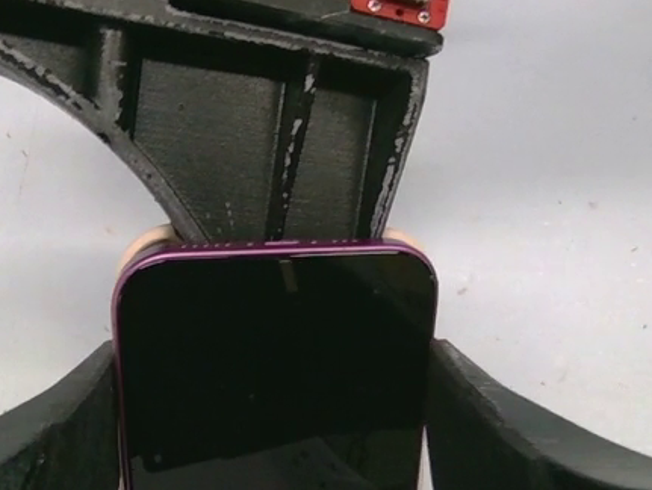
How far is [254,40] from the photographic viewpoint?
114 millimetres

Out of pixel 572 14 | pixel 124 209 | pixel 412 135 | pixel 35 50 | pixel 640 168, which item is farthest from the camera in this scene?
pixel 124 209

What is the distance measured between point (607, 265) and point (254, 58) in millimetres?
192

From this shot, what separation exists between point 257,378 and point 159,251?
0.112ft

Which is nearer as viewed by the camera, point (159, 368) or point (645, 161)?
point (159, 368)

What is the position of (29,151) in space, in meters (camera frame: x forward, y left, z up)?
(0.346, 0.178, 0.056)

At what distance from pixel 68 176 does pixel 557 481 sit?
0.326 m

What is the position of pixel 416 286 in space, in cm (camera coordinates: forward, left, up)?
(13.0, -2.0, -0.9)

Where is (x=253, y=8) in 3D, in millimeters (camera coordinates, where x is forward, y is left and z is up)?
(109, 13, 43)

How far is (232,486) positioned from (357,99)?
0.090 meters

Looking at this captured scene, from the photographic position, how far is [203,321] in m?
0.120

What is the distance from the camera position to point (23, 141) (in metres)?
0.349

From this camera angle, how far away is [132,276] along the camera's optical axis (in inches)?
4.52

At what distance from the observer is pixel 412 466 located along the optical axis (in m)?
0.136

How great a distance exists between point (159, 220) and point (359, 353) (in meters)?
0.209

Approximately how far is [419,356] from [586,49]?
0.209 meters

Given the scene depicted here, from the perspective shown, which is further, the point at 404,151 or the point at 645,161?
the point at 645,161

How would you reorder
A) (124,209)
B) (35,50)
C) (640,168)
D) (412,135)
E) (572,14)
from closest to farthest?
(35,50)
(412,135)
(640,168)
(572,14)
(124,209)

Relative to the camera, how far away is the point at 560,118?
0.896ft

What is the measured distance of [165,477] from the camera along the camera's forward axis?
122 mm

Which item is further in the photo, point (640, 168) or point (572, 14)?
point (572, 14)

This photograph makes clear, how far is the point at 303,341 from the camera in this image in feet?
0.410

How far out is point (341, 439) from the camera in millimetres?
131
